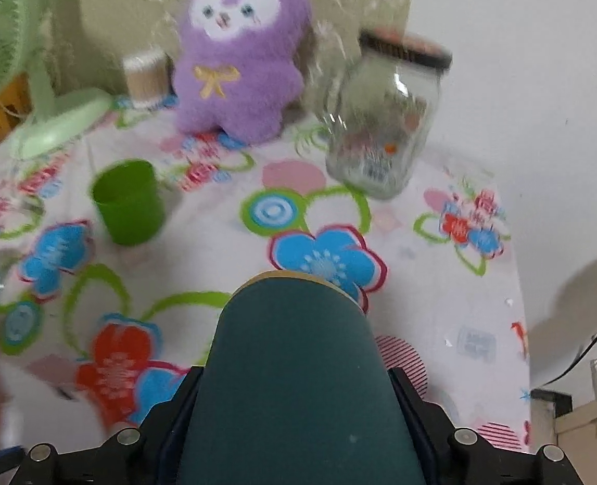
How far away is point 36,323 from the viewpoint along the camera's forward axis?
168 millimetres

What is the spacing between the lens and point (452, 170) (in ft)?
1.11

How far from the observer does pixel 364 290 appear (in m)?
0.22

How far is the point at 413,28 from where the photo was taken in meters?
0.28

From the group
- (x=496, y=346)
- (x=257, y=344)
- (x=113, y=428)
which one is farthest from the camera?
(x=496, y=346)

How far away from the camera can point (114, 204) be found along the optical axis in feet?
0.62

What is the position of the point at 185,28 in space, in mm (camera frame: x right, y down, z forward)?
(-114, -226, 263)

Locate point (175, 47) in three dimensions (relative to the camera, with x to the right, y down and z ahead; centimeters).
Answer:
(-15.9, -26.6, 34.7)

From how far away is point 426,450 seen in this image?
65 mm

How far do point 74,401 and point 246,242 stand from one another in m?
0.16

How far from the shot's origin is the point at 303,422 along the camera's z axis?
0.06 metres

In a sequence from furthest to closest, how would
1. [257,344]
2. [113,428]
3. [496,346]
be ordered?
[496,346], [113,428], [257,344]

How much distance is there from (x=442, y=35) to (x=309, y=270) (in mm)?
297

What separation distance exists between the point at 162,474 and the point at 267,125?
0.30 meters

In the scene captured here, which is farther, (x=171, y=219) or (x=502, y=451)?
(x=171, y=219)

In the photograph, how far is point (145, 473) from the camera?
0.06m

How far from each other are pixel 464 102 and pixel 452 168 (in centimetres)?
8.5

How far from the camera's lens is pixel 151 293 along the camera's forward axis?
0.645ft

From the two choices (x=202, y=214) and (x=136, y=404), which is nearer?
(x=136, y=404)

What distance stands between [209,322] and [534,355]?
0.84 meters

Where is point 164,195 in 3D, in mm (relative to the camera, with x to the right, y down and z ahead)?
(-115, -43, 259)

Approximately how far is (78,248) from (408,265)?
26.2cm
